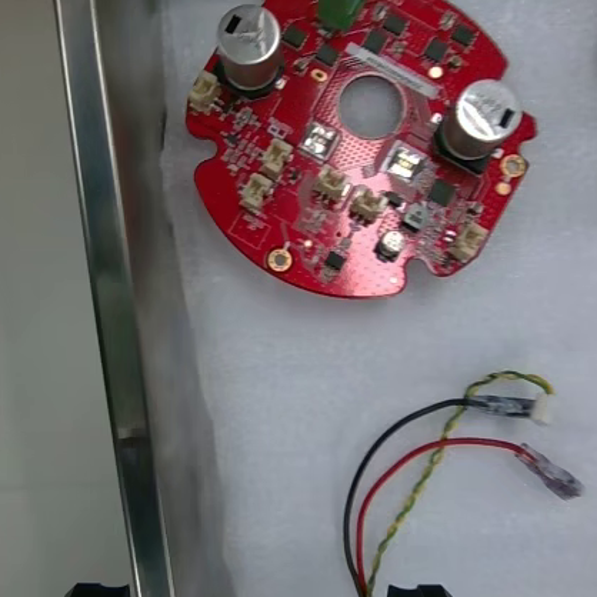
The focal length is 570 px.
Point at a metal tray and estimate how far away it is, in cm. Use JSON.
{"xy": [104, 3], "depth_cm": 14.1}
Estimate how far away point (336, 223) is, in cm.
15.4
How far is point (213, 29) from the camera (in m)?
0.159
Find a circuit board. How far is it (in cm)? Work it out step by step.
Pixel: (287, 180)
Edges: (272, 84), (498, 222)
Apparent size = √((498 - 272)² + (222 - 84)²) = 265 px
True size ≈ 7.2 cm
Distance from the camera = focal length × true size / apparent size = 570 × 7.2 / 265 = 15.5 cm
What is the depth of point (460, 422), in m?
0.168
